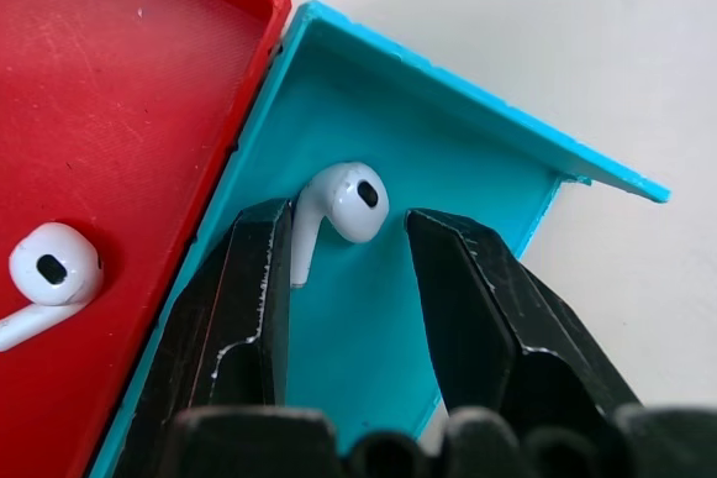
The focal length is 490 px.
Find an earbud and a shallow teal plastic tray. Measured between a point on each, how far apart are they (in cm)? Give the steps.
Earbud: at (54, 263), depth ≈ 8.9 cm
Shallow teal plastic tray: at (344, 94), depth ≈ 9.8 cm
Difference across the image ≈ 6.3 cm
Depth difference = 9.8 - 8.9 = 0.9 cm
Distance = √(difference across the image² + depth difference²) = √(6.3² + 0.9²) = 6.4 cm
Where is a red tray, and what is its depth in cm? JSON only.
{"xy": [98, 45], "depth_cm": 9.3}
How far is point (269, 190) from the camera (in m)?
0.099
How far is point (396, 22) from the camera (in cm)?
10.5
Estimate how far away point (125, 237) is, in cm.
10.0
